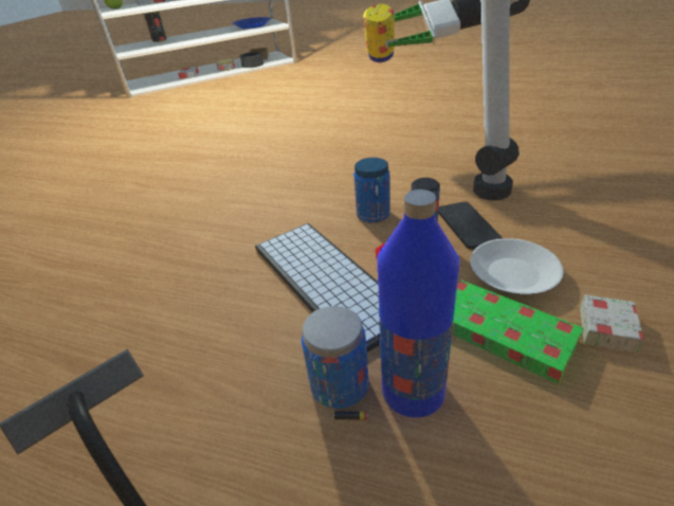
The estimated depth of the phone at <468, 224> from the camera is 35.5 inches.
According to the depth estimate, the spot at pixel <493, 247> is 32.4 inches from the camera.
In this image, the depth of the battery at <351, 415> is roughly 22.8 inches.
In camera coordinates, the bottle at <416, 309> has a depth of 18.0 inches.
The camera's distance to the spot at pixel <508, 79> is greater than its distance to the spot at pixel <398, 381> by 12.6 inches.
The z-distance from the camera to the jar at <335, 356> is 20.9 inches.
